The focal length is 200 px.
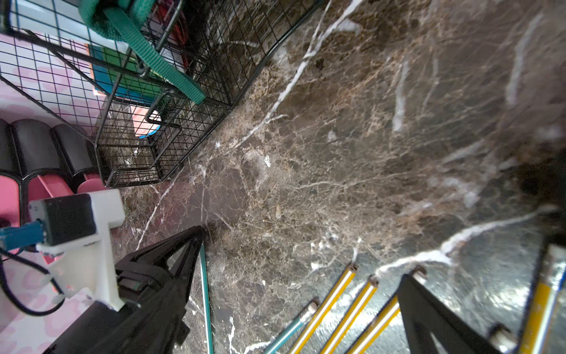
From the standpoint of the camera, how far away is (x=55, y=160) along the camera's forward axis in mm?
386

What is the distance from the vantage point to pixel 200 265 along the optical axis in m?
0.274

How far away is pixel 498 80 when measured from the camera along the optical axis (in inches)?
4.29

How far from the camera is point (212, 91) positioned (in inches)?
9.37

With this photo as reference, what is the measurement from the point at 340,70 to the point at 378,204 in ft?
0.328

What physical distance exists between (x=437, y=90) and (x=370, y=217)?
8.8 centimetres

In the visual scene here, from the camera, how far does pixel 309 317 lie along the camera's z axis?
180 millimetres

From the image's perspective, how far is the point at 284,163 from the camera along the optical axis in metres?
0.188

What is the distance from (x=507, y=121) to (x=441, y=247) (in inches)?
2.97

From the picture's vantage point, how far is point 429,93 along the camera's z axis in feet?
0.412

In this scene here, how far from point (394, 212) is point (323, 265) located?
72 mm

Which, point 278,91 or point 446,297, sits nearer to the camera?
point 446,297

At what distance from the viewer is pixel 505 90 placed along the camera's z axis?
0.353 feet

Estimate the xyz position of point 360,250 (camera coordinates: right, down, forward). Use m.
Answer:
(0.062, 0.053, 0.155)

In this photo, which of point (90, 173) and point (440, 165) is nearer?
point (440, 165)

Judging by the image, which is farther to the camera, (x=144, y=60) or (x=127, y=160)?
(x=127, y=160)

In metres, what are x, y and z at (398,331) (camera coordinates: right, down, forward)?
(0.085, 0.104, 0.143)

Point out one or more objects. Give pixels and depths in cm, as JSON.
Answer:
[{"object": "pencils", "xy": [331, 301], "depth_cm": 16.8}]
